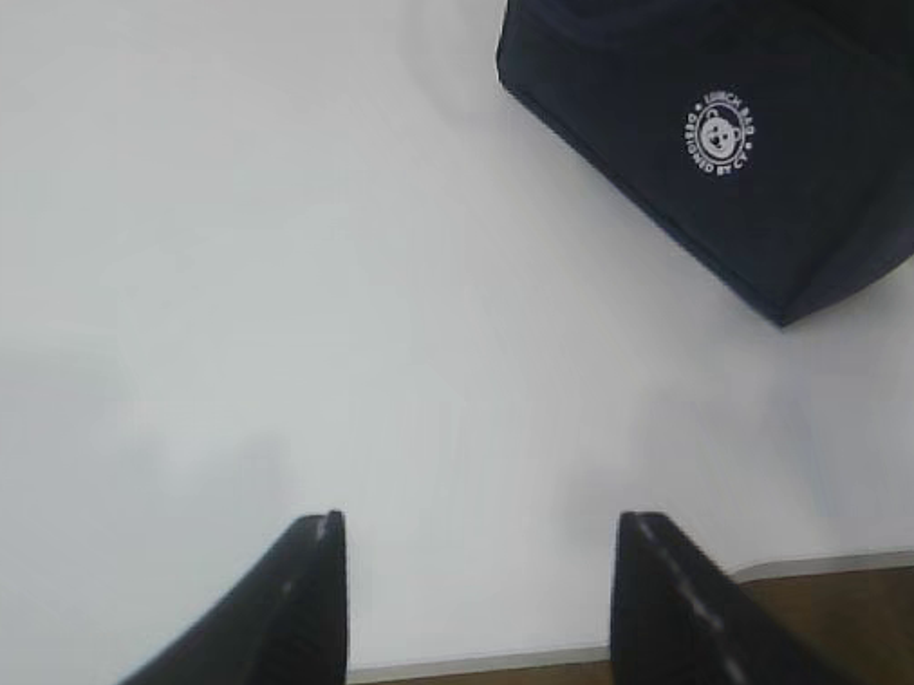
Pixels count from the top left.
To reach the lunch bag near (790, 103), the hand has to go right.
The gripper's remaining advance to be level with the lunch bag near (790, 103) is 216mm.
